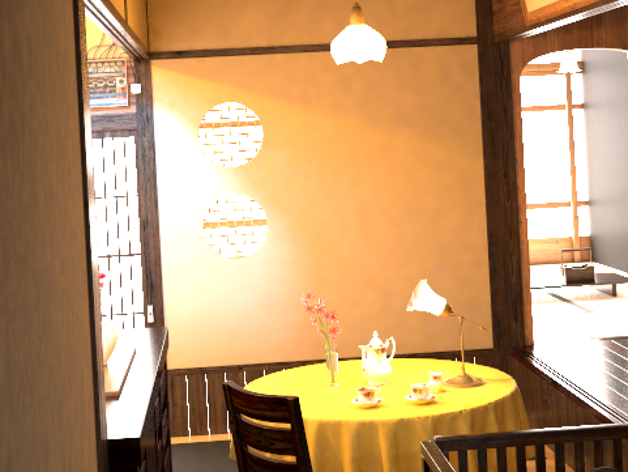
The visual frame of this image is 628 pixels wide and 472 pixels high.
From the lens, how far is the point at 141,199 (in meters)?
7.45

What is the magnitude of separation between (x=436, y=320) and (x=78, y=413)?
4731mm

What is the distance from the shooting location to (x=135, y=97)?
291 inches

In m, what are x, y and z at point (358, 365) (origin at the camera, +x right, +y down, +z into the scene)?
(0.23, 0.67, 6.12)

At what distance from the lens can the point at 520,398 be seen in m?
5.48

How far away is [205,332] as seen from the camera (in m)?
7.57

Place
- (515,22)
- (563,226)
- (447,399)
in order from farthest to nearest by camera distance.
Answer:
1. (563,226)
2. (515,22)
3. (447,399)

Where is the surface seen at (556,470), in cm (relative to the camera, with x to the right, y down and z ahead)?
(77, 73, 375)

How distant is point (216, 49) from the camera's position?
24.3ft

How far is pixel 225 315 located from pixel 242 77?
1546mm

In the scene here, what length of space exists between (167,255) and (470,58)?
236 cm

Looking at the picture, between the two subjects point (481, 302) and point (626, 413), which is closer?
point (626, 413)

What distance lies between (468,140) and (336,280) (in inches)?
49.7

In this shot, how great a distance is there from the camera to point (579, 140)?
1631 centimetres

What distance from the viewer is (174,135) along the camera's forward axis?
7.44 metres

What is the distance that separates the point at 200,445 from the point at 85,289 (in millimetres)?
4073

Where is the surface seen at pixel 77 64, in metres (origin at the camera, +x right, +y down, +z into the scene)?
(-0.72, -0.52, 3.47)

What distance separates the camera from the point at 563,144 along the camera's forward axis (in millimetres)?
16281

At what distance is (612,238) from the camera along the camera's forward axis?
11383mm

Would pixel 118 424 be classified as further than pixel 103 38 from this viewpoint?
No

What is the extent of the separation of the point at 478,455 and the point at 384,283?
12.9ft

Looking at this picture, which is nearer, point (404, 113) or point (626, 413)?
point (626, 413)

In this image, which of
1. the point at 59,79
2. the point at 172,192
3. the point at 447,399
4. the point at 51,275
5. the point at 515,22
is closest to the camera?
the point at 51,275
